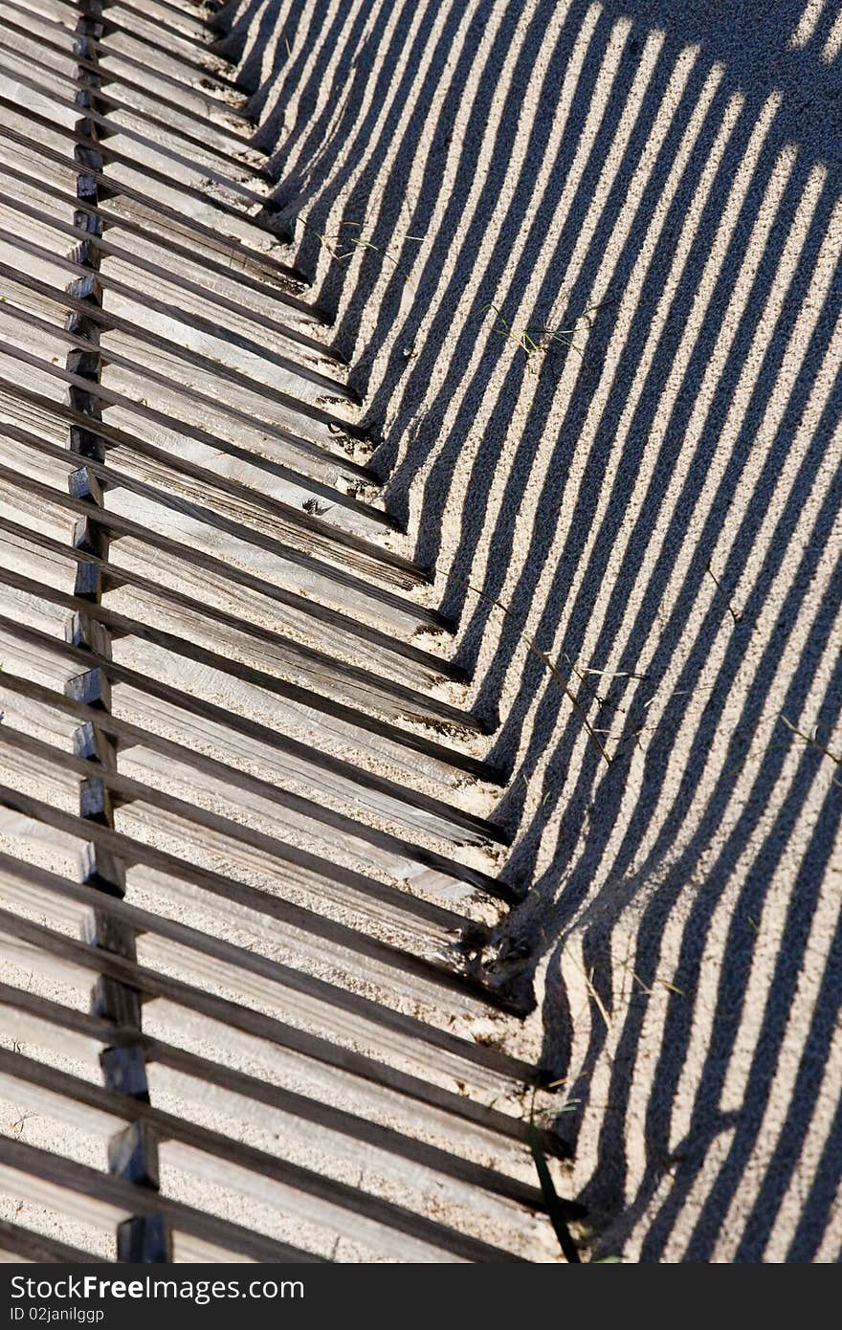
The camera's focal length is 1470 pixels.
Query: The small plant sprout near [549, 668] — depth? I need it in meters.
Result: I'd say 2.038m.
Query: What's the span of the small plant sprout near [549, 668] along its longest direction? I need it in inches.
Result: I'd put the small plant sprout near [549, 668] at 12.6in.
